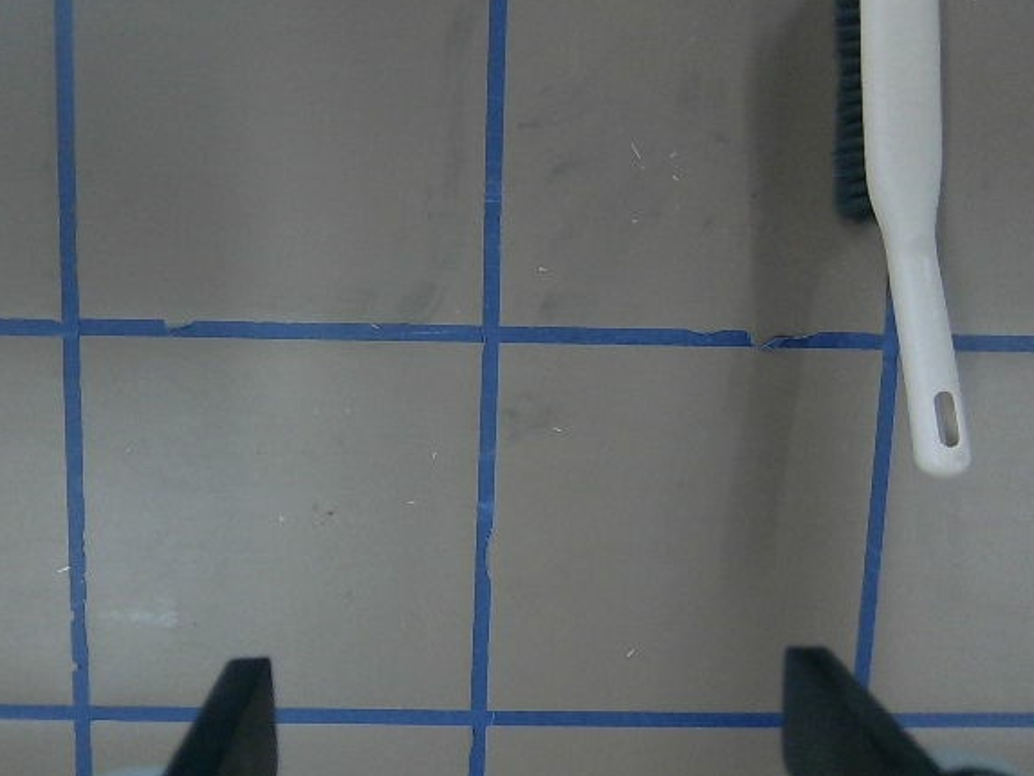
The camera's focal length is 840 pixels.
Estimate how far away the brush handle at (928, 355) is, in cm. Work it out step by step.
Real size ≈ 12.0 cm
Endpoints: (912, 241), (945, 475)
Apparent size = √((945 − 912)² + (475 − 241)²) = 236 px
Distance from the camera = focal length × real size / apparent size = 840 × 12.0 / 236 = 42.7 cm
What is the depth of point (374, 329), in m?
0.487
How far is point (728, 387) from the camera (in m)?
0.494
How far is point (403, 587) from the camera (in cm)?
50.7
